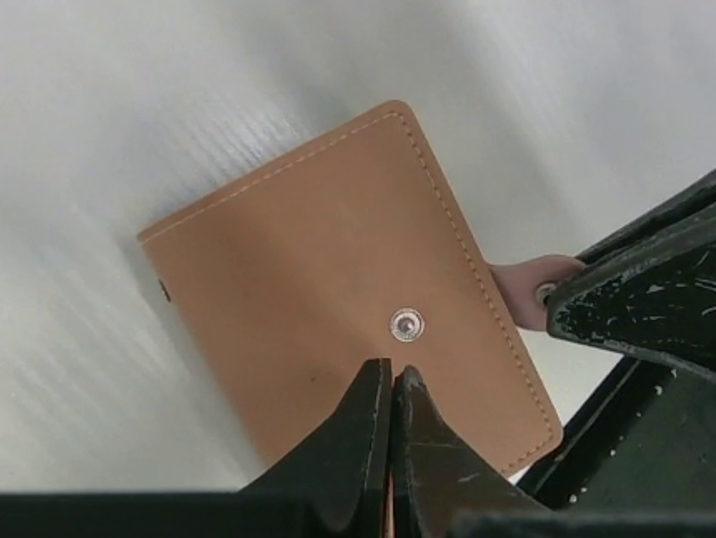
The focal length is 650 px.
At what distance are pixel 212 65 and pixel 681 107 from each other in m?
0.182

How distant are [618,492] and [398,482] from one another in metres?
0.189

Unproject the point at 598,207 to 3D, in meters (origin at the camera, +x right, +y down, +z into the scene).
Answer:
(0.089, -0.023, 0.237)

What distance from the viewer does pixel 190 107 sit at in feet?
0.600

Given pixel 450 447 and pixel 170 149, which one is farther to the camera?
pixel 170 149

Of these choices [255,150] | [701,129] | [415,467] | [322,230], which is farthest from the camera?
[701,129]

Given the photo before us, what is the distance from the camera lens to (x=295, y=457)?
0.299 ft

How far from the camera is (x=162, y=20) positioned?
0.180m

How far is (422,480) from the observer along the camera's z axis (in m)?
0.081

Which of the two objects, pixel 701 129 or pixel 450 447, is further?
pixel 701 129

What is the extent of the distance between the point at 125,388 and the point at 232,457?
3.6cm

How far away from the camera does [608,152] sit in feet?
0.782

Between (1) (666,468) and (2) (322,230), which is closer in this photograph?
(2) (322,230)

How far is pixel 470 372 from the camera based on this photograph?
0.168 metres

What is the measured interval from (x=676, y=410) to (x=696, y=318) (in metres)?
0.128

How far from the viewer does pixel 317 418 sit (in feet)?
0.550

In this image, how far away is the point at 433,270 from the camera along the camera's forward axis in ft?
0.543

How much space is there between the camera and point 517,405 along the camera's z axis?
170mm

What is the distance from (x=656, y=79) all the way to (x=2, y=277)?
233mm

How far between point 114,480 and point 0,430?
0.031 meters

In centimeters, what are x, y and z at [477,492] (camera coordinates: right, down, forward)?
(1.5, 2.7, 7.8)

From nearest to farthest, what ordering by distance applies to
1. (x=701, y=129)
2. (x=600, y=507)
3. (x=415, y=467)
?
(x=415, y=467) < (x=600, y=507) < (x=701, y=129)

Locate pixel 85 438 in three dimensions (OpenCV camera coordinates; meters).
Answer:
(-0.071, 0.045, 0.171)
